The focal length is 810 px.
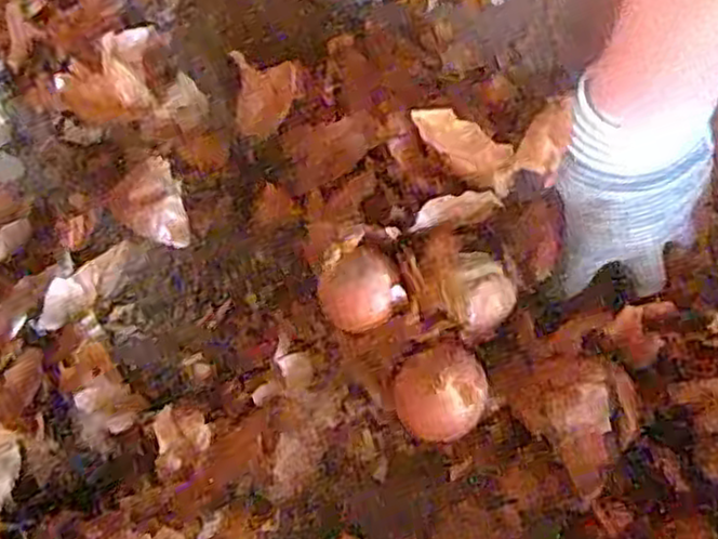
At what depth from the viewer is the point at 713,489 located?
491mm

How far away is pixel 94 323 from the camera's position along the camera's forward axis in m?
0.541

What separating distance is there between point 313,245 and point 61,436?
205 mm

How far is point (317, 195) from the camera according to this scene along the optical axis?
0.557 m

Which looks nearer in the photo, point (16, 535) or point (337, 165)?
point (16, 535)

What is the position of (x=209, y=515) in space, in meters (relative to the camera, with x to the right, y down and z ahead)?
(-0.095, 0.156, 0.512)

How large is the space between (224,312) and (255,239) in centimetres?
5.4

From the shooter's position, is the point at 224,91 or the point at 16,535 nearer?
the point at 16,535

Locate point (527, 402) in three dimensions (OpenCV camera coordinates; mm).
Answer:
(107, 84, 514)

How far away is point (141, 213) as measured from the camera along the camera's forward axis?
0.551 m

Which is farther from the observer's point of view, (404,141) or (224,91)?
(224,91)

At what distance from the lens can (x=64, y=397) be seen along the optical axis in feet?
1.716

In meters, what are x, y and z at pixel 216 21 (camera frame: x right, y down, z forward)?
(-0.105, -0.182, 0.594)

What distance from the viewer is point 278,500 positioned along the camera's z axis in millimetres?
518

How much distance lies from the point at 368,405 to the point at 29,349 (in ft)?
0.743

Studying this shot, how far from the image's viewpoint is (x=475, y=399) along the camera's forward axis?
1.608 feet

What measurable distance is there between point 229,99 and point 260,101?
0.087 ft

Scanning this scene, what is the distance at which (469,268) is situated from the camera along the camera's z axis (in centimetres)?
49.8

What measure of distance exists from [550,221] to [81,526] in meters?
0.347

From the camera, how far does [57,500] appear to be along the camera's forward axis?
19.85 inches

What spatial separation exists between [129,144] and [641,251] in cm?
34.9
